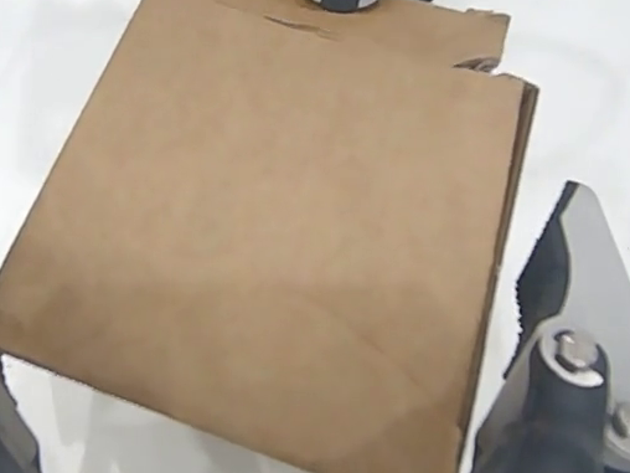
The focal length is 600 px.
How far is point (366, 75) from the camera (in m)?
0.13
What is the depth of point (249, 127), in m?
0.12
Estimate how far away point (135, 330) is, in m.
0.10
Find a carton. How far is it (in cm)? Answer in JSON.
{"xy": [264, 286], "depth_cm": 10.5}
